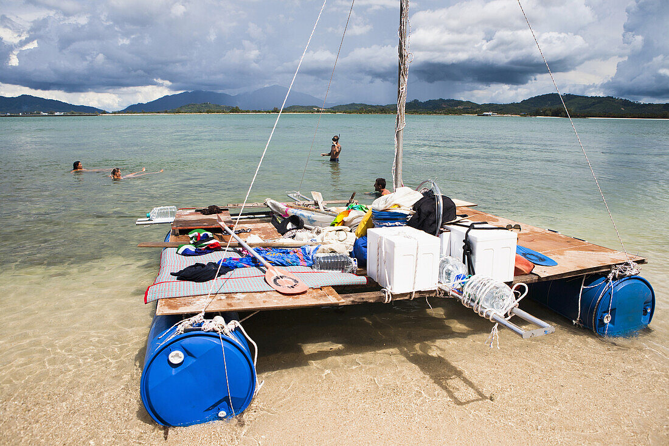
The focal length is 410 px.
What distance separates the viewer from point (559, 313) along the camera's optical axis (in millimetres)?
6465

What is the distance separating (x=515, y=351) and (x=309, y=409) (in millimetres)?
2988

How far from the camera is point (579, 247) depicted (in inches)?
262

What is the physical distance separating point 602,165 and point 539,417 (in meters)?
30.6

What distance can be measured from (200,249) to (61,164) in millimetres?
26665

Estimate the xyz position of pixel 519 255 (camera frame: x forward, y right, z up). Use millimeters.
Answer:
(5906, 2649, -463)

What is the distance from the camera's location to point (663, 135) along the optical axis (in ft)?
215

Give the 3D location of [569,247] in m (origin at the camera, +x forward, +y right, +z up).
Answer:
(6.64, 3.79, -0.40)

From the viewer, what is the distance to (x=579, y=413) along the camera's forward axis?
14.2 ft

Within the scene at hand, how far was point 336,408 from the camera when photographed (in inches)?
174

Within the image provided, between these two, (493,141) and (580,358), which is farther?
(493,141)

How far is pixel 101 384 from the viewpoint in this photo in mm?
4930

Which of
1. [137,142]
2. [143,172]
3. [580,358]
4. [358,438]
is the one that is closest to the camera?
[358,438]

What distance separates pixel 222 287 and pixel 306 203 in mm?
5463

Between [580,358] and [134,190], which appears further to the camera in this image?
[134,190]

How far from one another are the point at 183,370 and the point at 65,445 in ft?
4.67

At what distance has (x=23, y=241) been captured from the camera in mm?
10898

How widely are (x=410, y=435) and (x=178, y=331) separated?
2461mm

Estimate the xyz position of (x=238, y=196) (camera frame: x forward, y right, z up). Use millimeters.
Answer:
(17656, -4109, 1148)

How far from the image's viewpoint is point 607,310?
223 inches

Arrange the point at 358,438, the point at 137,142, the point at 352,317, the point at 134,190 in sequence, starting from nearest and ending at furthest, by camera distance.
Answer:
1. the point at 358,438
2. the point at 352,317
3. the point at 134,190
4. the point at 137,142

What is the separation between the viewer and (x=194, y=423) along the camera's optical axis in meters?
4.05

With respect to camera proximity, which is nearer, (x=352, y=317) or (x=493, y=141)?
(x=352, y=317)
